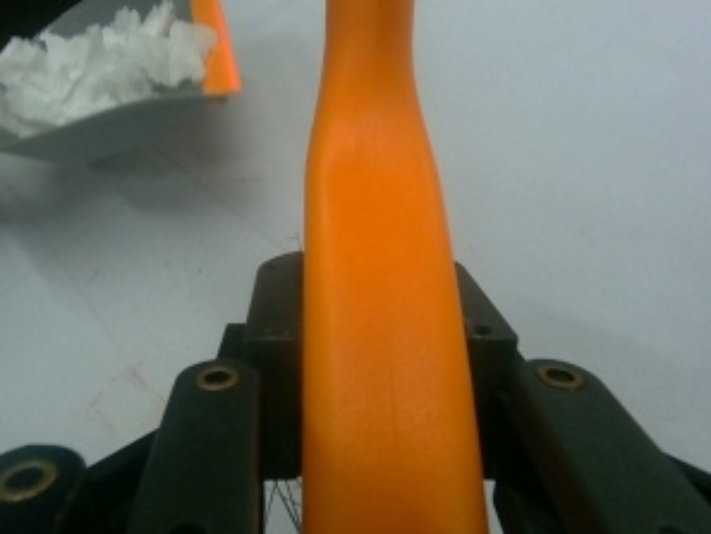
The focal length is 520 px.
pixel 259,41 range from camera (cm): 39.3
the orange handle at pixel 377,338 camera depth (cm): 7.5
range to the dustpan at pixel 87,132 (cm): 23.4
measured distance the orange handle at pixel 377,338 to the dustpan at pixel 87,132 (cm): 21.8
